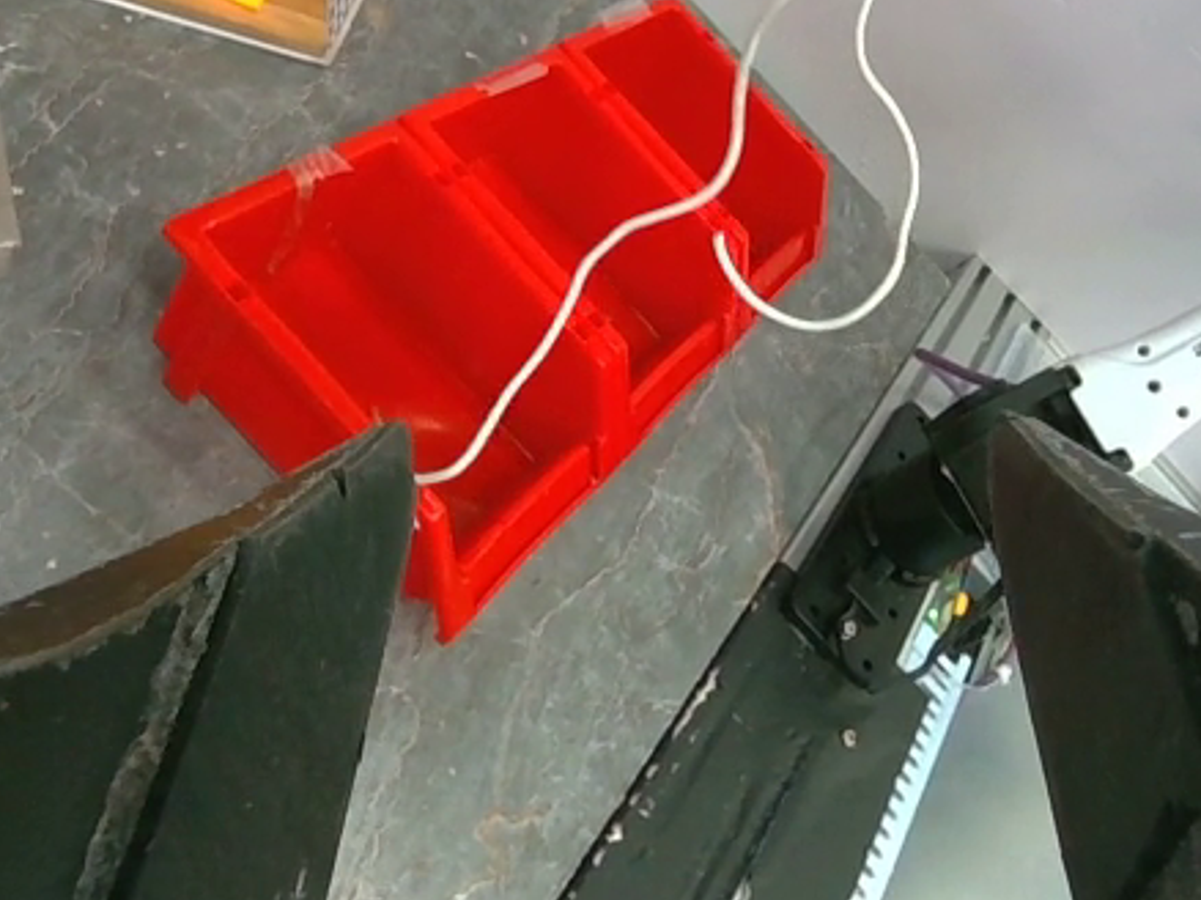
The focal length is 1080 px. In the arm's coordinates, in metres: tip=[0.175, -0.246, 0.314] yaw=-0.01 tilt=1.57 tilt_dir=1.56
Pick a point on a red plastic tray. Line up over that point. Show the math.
Red plastic tray: pixel (371, 286)
Where the gripper would land: (182, 877)
Offset right in the image ≈ 0.008 m
Offset up in the image ≈ 0.245 m
Image right, in the arm's axes = (cos(yaw), sin(yaw)) = (cos(-0.01), sin(-0.01)) = (1.000, -0.010)
Image up, in the arm's axes = (-sin(yaw), cos(yaw)) = (0.010, 1.000)
Move = offset right × image right + offset up × image up = 0.008 × (1.000, -0.010) + 0.245 × (0.010, 1.000) = (0.010, 0.245) m
New position = tip + move = (0.175, -0.246) + (0.010, 0.245) = (0.185, -0.001) m
Length of the move = √(0.010² + 0.245²) = 0.245 m
Already lined up (within 0.02 m)? 0.245 ≥ 0.02, so no
